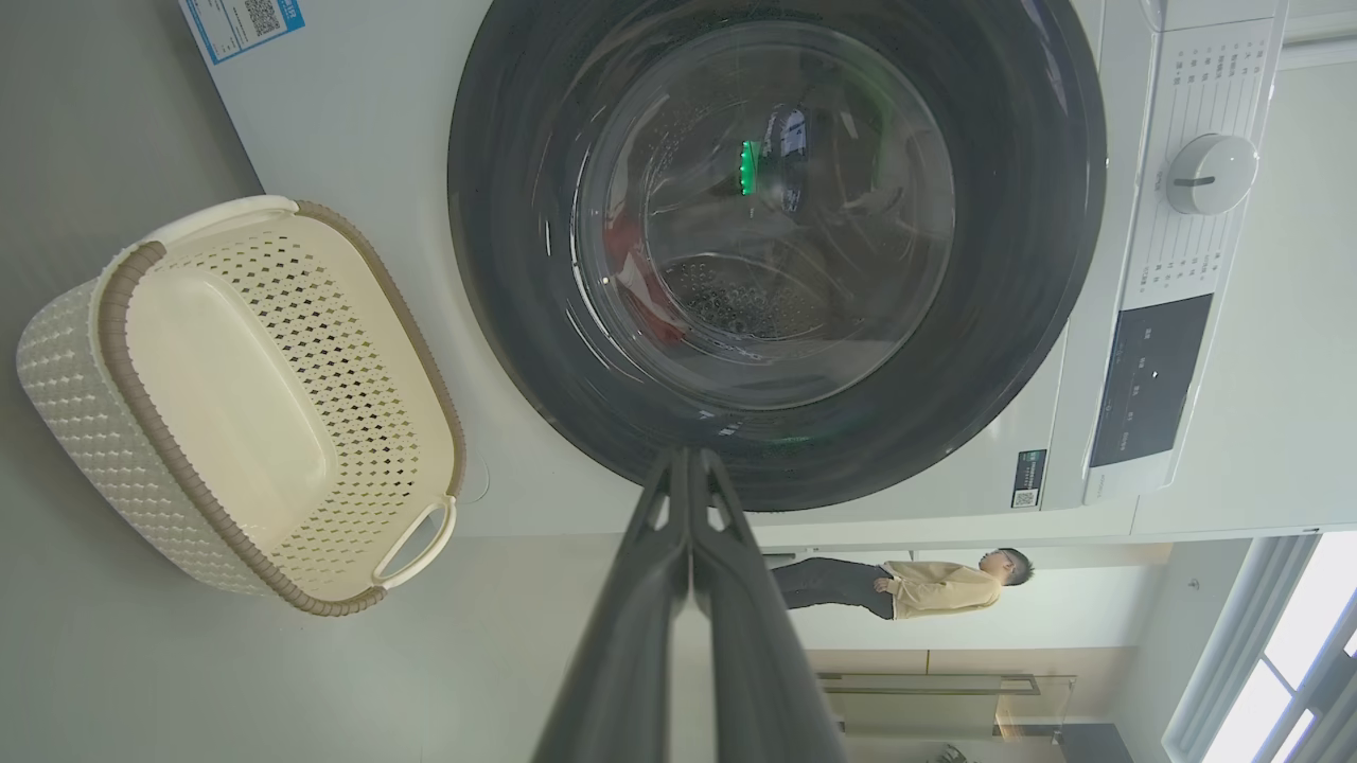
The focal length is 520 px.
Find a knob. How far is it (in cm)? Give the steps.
Position in the image: (1213, 171)
Edges: (1209, 214), (1216, 134)
Size in the image = sqrt((1216 - 1209)^2 + (214 - 134)^2) = 80 px
Actual size ≈ 5.3 cm
Distance from the camera = focal length * actual size / size in the image = 520 * 5.3 / 80 = 34.5 cm
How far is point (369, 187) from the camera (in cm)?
38.9
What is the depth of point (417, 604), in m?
0.636
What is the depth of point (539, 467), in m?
0.510
